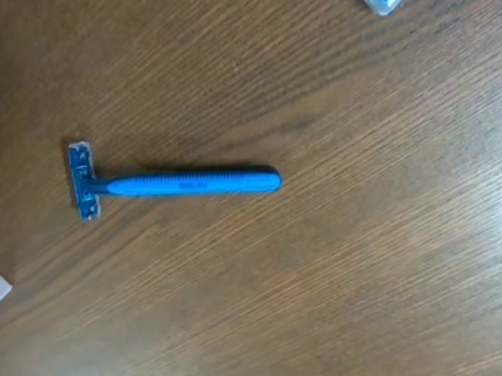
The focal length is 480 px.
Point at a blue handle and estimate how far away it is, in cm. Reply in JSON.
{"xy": [215, 182], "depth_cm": 25.8}
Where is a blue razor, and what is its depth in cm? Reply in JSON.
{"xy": [258, 178], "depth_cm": 25.5}
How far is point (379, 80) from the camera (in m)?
0.234
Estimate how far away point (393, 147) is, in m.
0.247
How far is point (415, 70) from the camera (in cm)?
23.0
